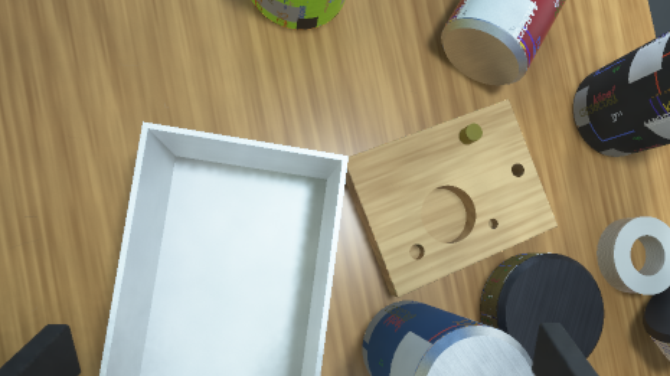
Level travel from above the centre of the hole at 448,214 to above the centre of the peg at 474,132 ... 5.9 cm
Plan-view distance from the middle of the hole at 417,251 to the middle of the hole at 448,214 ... 3.6 cm
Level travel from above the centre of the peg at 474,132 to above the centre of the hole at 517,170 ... 4.6 cm
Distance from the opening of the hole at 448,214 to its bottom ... 1.7 cm
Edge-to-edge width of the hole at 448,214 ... 4.2 cm
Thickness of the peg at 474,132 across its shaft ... 1.2 cm
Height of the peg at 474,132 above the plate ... 1.3 cm
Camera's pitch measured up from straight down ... 11 degrees
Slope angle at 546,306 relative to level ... 0 degrees
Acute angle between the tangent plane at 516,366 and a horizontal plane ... 0 degrees
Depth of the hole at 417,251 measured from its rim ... 1.0 cm
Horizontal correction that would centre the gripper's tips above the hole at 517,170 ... 18.8 cm
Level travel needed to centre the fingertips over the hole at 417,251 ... 9.3 cm
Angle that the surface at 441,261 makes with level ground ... 0 degrees
